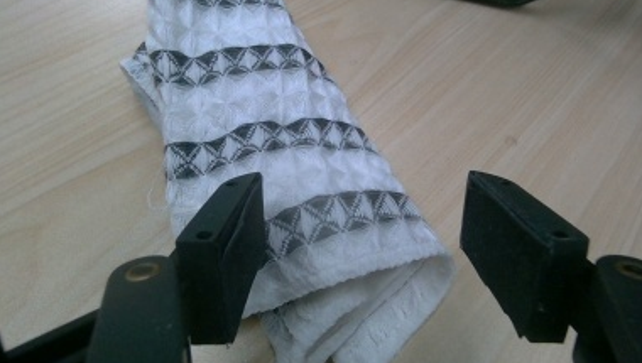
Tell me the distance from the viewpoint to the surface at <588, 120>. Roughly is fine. 18 cm
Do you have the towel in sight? yes
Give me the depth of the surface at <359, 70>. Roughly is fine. 18 cm
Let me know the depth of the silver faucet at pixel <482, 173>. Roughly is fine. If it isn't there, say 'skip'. skip
